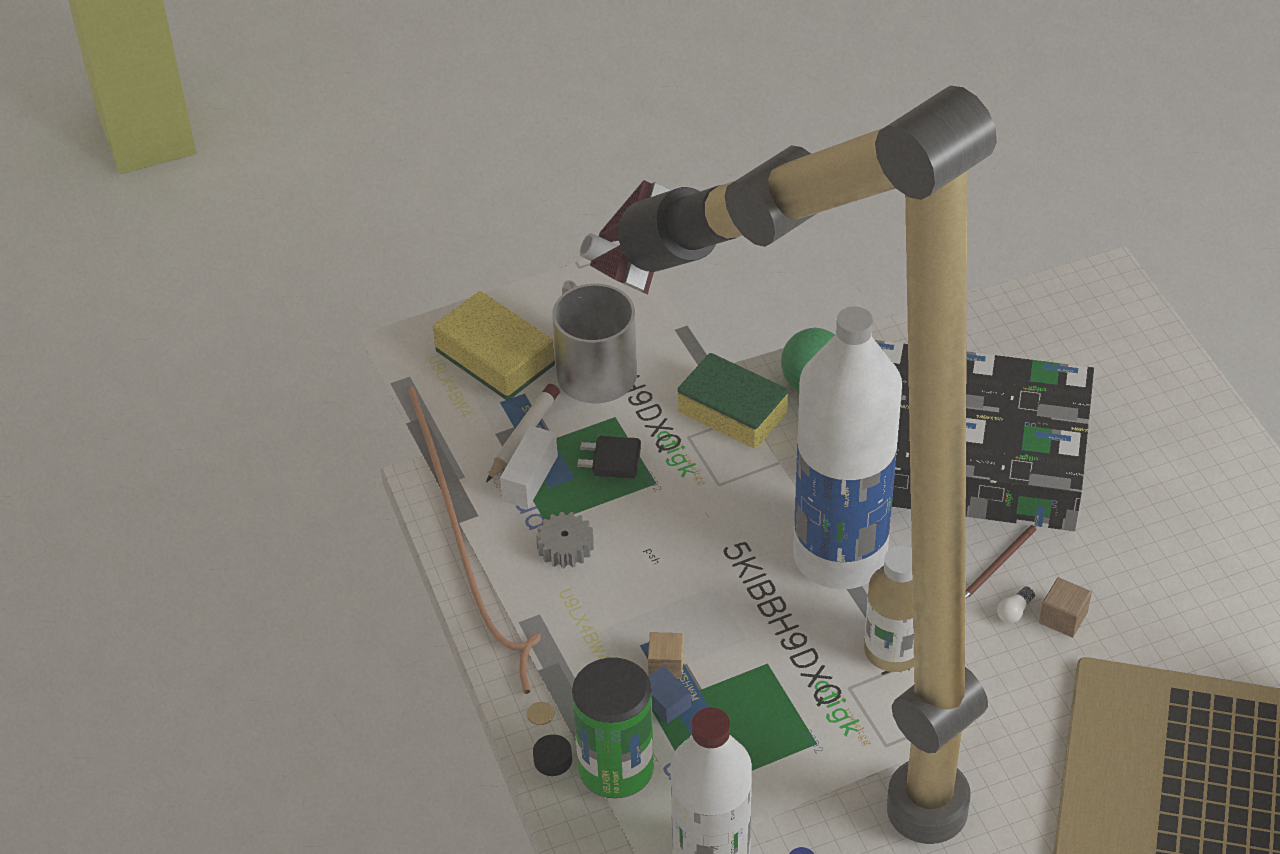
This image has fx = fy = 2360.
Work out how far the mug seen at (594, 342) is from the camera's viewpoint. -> Approx. 228 cm.
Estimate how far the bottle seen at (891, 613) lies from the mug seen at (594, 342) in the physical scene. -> Approx. 42 cm.
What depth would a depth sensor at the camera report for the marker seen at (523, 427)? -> Approx. 230 cm.
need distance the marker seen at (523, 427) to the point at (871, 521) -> Approx. 38 cm.
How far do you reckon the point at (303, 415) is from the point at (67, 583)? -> Approx. 42 cm.
